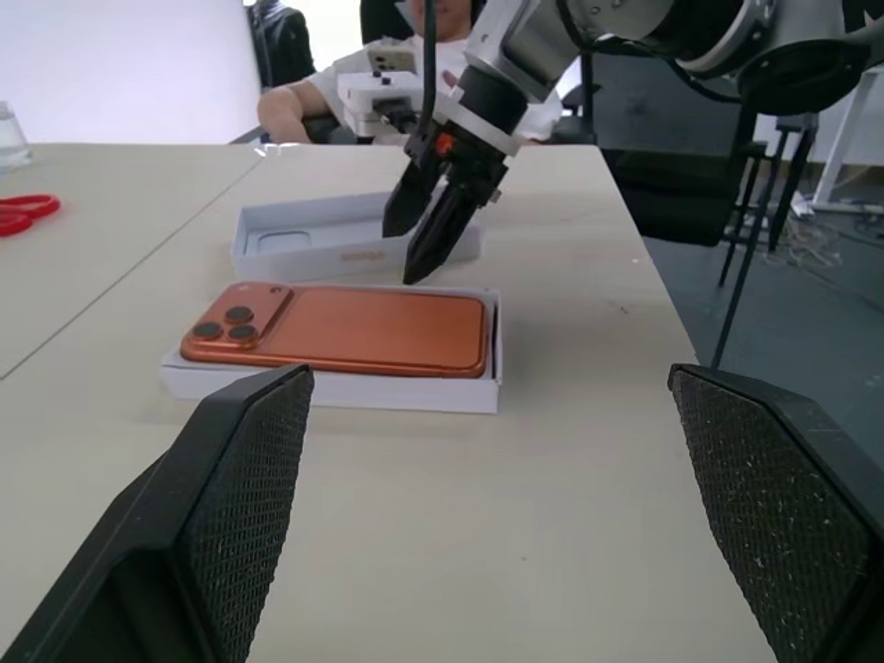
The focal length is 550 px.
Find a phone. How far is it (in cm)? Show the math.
Location: (329, 328)
Edges: (199, 320), (487, 339)
Apparent size = √((487 − 199)² + (339 − 320)²) = 289 px
Physical size ≈ 15.3 cm
Depth = focal length × physical size / apparent size = 550 × 15.3 / 289 = 29.1 cm
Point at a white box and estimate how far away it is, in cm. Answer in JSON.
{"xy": [188, 380], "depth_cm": 27.4}
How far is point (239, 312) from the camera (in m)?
0.29
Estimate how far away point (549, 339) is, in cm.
31.9
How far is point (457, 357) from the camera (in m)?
0.27
